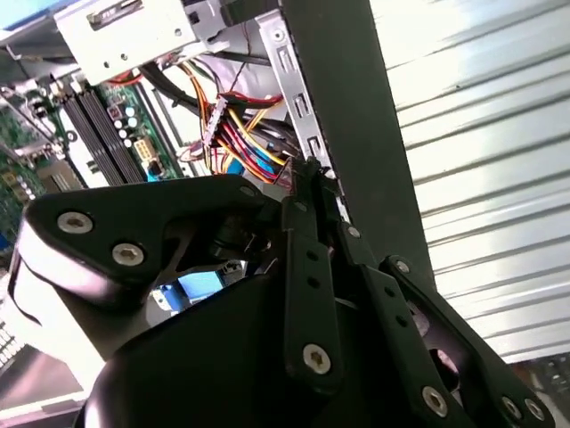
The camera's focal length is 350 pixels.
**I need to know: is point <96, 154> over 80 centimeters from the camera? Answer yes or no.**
no

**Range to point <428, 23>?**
roughly 30.7 centimeters

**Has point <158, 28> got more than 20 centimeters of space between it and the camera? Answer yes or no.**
no

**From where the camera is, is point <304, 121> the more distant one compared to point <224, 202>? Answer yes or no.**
yes

